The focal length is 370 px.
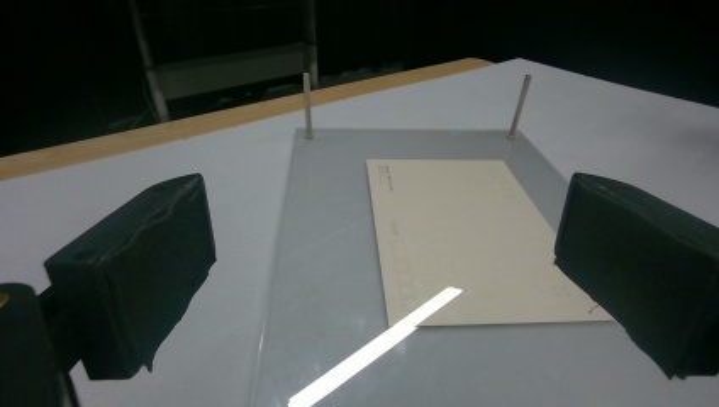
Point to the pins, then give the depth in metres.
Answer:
(307, 105), 0.372 metres

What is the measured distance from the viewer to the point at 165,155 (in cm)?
34.6

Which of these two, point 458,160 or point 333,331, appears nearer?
point 333,331

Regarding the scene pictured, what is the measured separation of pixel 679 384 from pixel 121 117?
6.911ft

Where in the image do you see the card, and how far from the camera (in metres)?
(473,229), 0.273 metres

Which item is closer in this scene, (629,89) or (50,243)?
(50,243)

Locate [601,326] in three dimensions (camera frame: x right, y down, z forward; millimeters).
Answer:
(137, 70, 207)

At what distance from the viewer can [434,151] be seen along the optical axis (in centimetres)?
37.4

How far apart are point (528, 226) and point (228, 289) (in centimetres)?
21.8

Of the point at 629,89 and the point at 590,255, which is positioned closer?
the point at 590,255

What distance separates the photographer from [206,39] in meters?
1.713

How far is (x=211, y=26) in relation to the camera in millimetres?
1690

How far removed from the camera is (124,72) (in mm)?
1659

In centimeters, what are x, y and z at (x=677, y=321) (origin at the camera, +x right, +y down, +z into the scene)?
(5.3, 2.0, 6.1)

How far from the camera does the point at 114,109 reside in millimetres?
1732

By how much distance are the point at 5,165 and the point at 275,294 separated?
1.106ft

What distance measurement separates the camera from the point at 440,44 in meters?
1.406

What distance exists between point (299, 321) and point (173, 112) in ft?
6.545

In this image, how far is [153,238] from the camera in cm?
6.6
